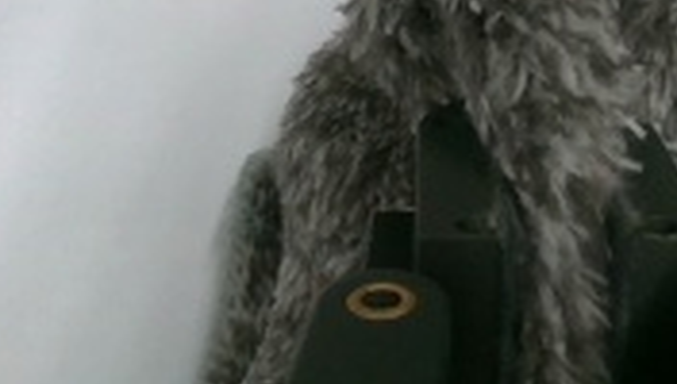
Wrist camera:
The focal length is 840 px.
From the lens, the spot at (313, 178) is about 4.7 in away.
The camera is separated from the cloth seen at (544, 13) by 3.4 in.
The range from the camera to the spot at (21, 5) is 8.0 in.
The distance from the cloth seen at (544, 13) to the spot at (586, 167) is 0.7 in.
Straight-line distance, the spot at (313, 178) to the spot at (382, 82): 0.7 in.
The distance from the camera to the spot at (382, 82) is 4.3 in.
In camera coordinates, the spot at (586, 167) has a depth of 3.3 in.
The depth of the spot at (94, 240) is 7.5 in.
